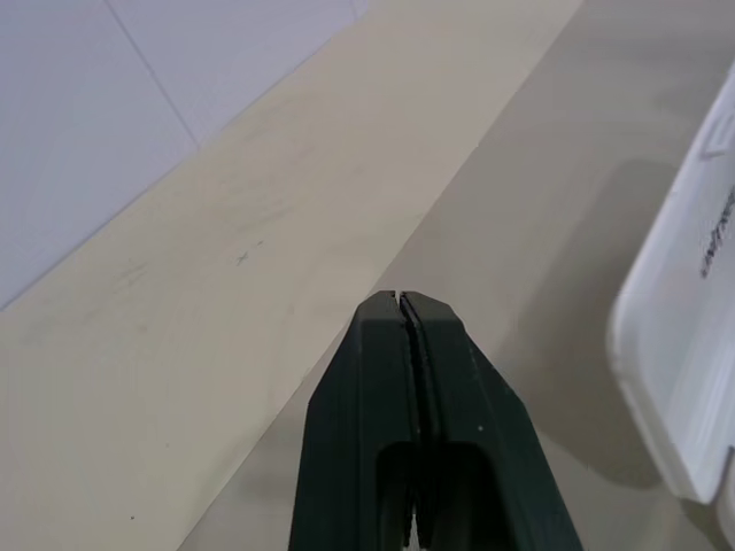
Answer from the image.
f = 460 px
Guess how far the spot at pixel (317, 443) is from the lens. 6.1 centimetres
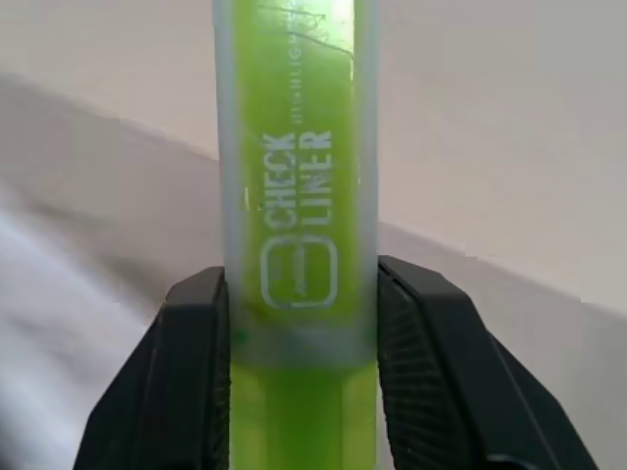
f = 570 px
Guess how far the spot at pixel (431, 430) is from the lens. 6.9 centimetres
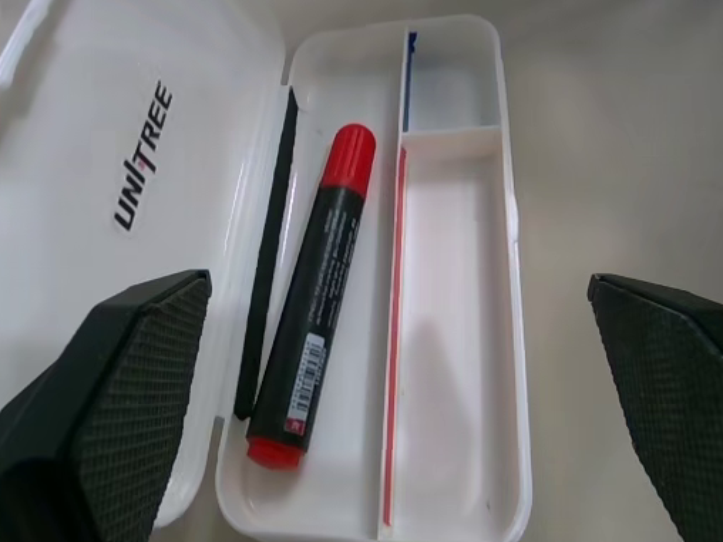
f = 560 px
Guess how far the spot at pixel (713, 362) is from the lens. 6.8 centimetres
